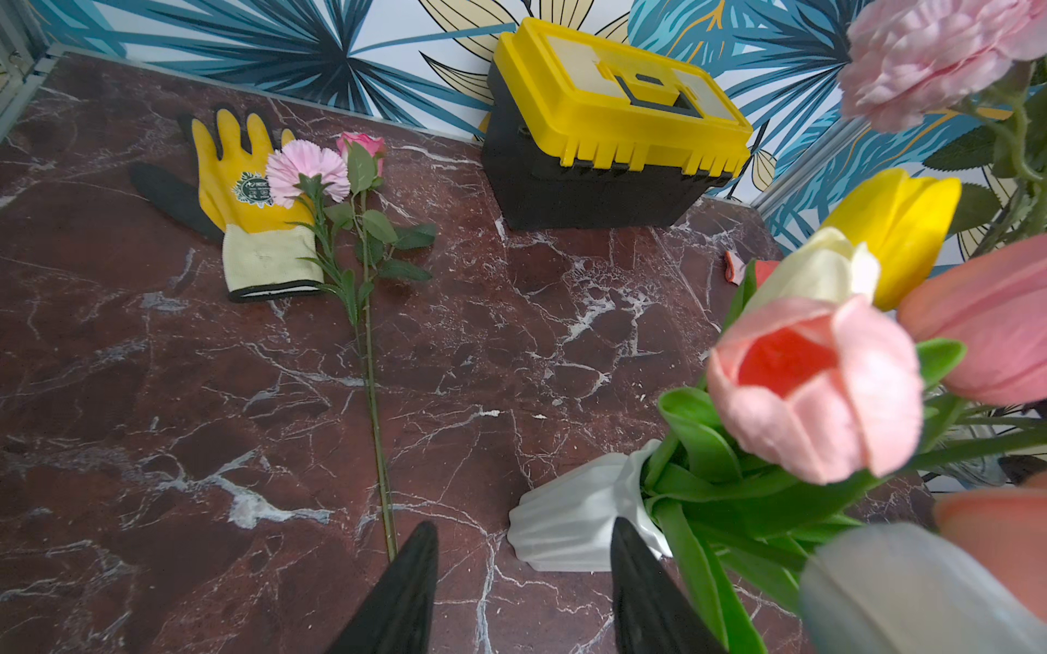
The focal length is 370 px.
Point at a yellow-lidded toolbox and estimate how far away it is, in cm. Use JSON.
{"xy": [616, 132], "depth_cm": 40.3}
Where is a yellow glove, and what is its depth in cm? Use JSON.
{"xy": [266, 246], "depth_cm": 34.6}
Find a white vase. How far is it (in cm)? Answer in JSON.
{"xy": [561, 521], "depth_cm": 25.1}
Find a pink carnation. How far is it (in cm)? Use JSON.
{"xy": [307, 159], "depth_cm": 36.0}
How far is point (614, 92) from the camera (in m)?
0.409
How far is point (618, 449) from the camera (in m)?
0.402
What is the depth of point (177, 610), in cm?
23.0
